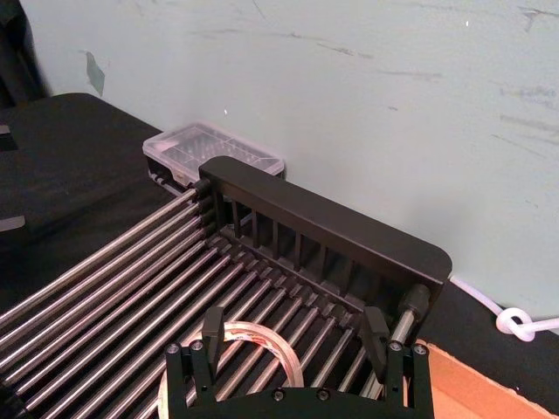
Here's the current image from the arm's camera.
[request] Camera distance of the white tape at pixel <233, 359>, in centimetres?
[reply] 25.3
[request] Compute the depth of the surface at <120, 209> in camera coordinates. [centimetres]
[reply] 39.8
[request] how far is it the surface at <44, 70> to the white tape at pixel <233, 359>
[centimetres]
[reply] 85.7
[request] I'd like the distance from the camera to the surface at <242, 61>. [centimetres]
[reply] 36.1
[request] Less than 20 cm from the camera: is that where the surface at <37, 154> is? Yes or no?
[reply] No
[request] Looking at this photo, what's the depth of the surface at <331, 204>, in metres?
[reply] 0.264
